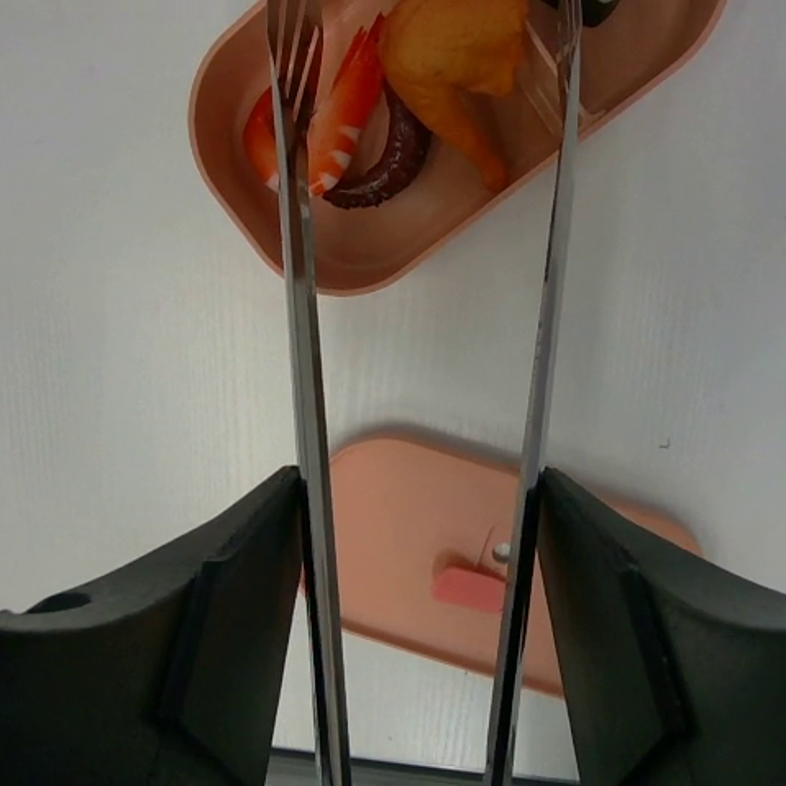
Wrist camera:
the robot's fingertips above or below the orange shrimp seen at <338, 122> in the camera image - Below
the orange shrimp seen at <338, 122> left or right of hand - Left
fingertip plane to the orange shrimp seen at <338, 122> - 15.1 cm
